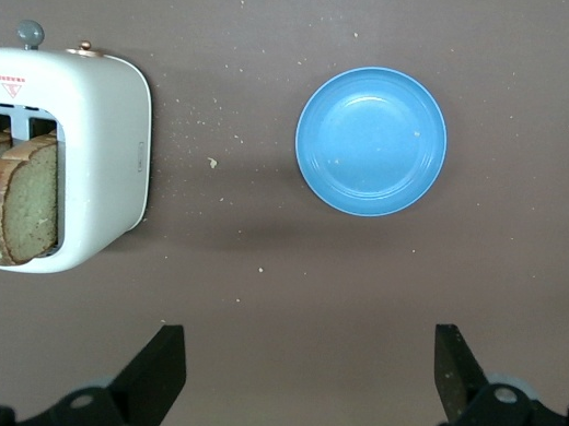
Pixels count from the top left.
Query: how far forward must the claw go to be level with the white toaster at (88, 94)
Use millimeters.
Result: The white toaster at (88, 94): 249 mm.
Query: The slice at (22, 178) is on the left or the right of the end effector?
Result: The answer is left.
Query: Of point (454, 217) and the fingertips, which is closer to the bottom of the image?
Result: The fingertips are closer to the bottom edge than point (454, 217).
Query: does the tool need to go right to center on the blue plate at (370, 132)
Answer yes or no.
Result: yes
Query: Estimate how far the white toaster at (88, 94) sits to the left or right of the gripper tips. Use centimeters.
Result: 23.0 cm to the left or so.
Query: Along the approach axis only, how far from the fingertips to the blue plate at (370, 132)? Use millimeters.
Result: About 415 mm along the axis.
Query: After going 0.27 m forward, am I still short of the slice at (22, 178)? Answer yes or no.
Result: no
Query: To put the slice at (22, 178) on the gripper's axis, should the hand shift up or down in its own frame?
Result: You'd move up.
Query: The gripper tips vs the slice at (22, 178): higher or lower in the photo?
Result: In the photo, the gripper tips appear lower than the slice at (22, 178).
